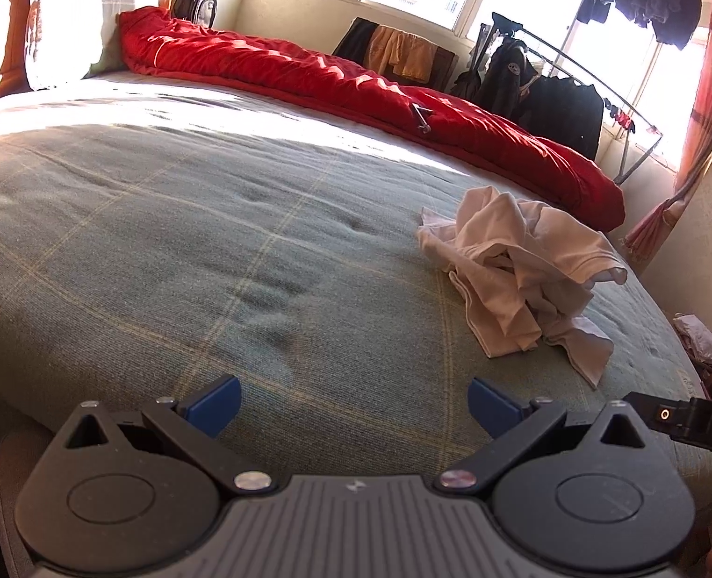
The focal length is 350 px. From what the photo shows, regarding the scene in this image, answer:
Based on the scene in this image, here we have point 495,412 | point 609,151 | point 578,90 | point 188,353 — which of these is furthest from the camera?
point 609,151

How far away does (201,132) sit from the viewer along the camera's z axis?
1.465ft

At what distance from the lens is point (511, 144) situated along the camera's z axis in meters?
0.830

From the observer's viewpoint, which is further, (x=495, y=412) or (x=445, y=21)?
(x=445, y=21)

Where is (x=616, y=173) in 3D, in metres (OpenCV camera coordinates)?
(1.997, -0.898, 2.019)

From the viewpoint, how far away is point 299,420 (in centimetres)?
17.6

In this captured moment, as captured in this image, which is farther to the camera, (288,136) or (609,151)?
(609,151)

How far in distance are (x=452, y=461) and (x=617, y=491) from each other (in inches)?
6.18

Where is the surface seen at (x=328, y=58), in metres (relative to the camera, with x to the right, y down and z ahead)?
(-0.092, -0.777, 0.985)

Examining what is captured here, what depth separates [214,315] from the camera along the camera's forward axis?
0.680ft

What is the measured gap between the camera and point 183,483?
2.09 inches

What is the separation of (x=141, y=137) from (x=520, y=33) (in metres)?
1.958

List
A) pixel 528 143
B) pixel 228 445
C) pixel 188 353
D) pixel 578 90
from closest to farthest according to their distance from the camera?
pixel 228 445 < pixel 188 353 < pixel 528 143 < pixel 578 90

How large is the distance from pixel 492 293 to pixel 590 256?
0.347ft

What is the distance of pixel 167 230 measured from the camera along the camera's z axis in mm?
249

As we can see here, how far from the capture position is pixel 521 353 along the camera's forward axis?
0.283 metres

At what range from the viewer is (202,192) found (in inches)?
12.31

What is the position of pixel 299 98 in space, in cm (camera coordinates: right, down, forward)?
(-14.3, -48.9, 79.5)

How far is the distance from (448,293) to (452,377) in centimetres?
10.4

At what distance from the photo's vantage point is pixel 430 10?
1.845m

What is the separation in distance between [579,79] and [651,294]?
1557mm

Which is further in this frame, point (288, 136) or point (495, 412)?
point (288, 136)

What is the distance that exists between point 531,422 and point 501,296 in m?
0.222
